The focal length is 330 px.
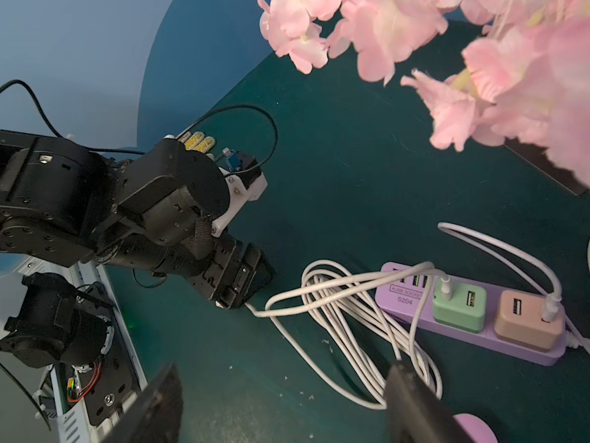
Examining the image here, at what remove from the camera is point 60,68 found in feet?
1.789

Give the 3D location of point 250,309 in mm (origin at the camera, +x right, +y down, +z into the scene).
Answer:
(-59, 104, 440)

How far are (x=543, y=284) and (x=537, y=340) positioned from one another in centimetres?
9.1

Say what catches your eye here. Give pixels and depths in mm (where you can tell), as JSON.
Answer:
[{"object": "lilac power strip", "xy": [404, 297], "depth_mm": 365}, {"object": "white cable", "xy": [337, 324]}]

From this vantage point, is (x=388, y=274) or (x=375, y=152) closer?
(x=388, y=274)

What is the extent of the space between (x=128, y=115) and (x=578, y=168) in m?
0.724

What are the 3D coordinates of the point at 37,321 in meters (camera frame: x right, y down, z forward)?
(-0.298, 0.107, 0.376)

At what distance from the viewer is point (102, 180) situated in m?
0.241

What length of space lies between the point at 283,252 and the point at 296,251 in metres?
0.020

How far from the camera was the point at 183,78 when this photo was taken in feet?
2.211

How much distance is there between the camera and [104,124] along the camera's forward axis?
63.9 cm

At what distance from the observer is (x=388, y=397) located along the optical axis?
0.313 feet

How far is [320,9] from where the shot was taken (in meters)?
0.168

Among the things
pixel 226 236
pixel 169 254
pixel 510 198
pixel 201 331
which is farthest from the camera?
pixel 201 331

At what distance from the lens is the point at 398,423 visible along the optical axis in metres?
0.090

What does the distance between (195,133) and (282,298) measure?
1.379 feet

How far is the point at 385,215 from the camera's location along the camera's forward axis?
45.1 centimetres

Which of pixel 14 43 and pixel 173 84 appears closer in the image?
pixel 14 43
